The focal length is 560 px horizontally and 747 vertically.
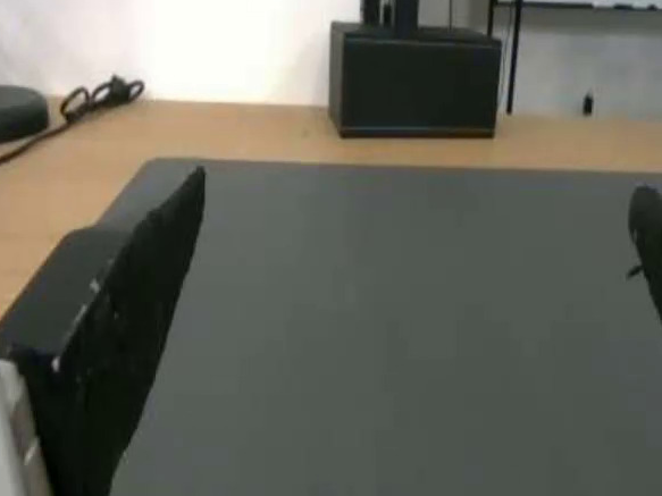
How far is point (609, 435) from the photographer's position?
272 mm

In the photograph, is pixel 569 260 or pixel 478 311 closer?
pixel 478 311

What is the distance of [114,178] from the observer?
53.7 cm

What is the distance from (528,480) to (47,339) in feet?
0.730

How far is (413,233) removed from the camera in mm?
449

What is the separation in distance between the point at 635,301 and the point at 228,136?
1.500 feet

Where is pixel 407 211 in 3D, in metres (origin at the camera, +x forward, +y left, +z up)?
(0.487, -0.069, 0.025)

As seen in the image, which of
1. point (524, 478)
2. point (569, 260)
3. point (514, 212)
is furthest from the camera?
point (514, 212)

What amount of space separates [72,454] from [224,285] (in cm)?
29.2

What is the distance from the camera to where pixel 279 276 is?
391 mm

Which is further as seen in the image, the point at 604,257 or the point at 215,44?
the point at 215,44

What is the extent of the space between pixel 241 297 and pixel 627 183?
1.415ft

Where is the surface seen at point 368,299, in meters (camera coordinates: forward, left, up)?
(0.368, -0.026, -0.025)

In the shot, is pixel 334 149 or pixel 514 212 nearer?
pixel 514 212

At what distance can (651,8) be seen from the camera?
2.685m

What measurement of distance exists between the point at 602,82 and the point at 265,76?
2.757m

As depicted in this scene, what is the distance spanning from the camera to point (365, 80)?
2.120 ft

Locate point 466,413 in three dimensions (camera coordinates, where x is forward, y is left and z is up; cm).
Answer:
(28.3, -7.0, -6.4)

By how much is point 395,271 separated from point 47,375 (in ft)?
1.077

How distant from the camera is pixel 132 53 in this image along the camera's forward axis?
78.1 centimetres

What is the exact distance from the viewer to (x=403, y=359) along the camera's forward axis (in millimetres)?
318

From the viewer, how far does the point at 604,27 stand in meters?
2.873

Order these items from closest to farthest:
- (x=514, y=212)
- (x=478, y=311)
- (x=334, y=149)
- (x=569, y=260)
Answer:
(x=478, y=311), (x=569, y=260), (x=514, y=212), (x=334, y=149)
